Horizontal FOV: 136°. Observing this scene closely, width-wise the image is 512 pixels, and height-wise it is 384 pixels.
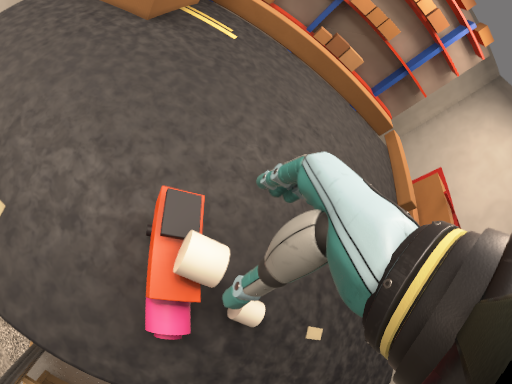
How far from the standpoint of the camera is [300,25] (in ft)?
6.363

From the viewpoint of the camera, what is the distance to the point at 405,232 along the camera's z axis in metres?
0.067

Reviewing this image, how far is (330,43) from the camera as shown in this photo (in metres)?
1.975

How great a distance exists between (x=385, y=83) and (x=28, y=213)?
3254 millimetres

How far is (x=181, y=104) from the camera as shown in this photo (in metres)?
0.611

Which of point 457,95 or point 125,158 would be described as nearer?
point 125,158

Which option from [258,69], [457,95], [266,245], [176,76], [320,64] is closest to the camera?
[266,245]

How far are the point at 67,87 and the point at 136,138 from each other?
30.2 centimetres

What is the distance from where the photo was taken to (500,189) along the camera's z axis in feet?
4.748

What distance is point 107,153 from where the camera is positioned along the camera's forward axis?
1.431ft

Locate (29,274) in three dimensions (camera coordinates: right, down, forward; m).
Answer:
(-0.465, 0.169, 0.242)

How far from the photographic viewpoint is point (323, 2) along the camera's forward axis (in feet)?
5.733

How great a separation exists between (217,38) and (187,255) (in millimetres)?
1033

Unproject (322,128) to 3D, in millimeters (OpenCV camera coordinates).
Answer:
(339, -324, 1034)

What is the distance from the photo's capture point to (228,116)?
70.1cm

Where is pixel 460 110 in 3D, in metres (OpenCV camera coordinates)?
(3.566, -1.421, 2.359)

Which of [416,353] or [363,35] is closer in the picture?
[416,353]

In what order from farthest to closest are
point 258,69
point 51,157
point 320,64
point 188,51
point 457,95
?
point 457,95 → point 320,64 → point 258,69 → point 188,51 → point 51,157

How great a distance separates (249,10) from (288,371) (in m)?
1.829

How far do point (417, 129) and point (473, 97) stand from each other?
4.515 ft

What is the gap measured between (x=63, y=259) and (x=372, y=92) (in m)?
3.219

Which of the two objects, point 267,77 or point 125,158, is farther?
point 267,77

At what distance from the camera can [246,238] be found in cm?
56.9
